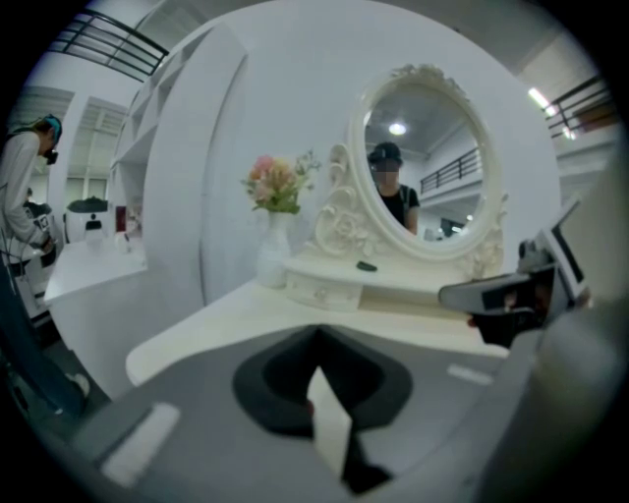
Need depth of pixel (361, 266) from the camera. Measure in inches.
13.6in
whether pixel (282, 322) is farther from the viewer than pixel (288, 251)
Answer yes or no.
no
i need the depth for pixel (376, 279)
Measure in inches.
11.5in
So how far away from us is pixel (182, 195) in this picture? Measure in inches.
16.6in
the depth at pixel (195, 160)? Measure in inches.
16.8in
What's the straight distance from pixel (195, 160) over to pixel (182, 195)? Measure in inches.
5.9in
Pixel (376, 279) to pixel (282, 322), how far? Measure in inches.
8.1in
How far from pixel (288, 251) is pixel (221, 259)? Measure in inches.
13.8in
